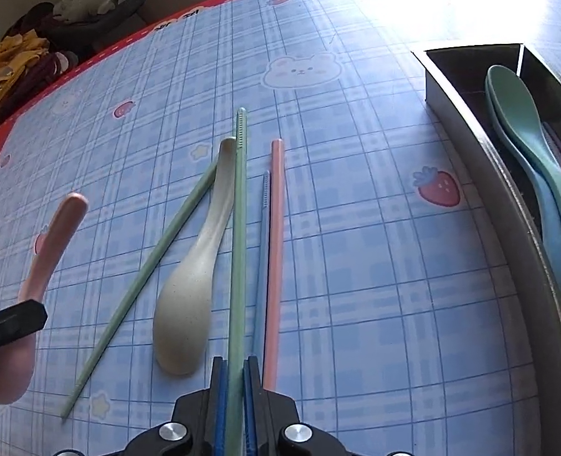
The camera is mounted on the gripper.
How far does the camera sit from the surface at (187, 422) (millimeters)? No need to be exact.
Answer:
77 millimeters
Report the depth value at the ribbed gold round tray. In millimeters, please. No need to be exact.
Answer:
not in the image
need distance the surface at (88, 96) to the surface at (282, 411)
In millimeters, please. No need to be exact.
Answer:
447 millimeters
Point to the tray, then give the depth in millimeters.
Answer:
(506, 219), 136 millimeters
